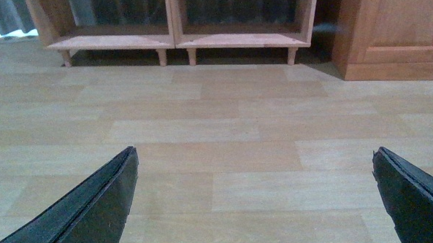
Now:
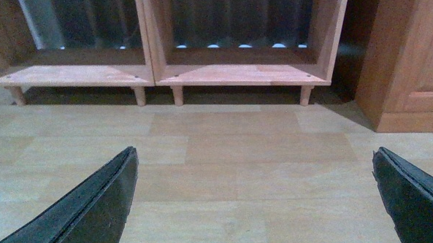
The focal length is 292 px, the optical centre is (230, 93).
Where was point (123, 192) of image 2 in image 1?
on the gripper
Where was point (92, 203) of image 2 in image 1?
on the gripper
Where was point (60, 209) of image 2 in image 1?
on the gripper
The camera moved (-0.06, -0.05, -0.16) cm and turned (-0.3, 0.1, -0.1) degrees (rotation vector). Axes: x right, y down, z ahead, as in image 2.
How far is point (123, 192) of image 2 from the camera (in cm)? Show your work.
Same point in image 1: it moves with the camera, so can't triangulate
Depth by eye ≈ 8.9 cm
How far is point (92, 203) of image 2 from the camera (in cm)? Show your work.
Same point in image 1: it moves with the camera, so can't triangulate
Depth by eye ≈ 7.4 cm
